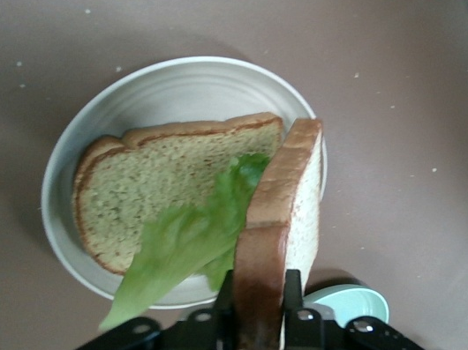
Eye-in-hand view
the bread slice at <153, 169> forward offset from the jaw tips along the gripper's pointing direction ... 7 cm
sensor-to-green lettuce leaf at <190, 240> distance ... 22 cm
TCP vertical move in camera frame for the bread slice at <153, 169> ... up
fingertip aim correction toward the green lettuce leaf at <190, 240> ... 5 cm to the left and 1 cm up
sideways move to the bread slice at <153, 169> ... 8 cm to the left
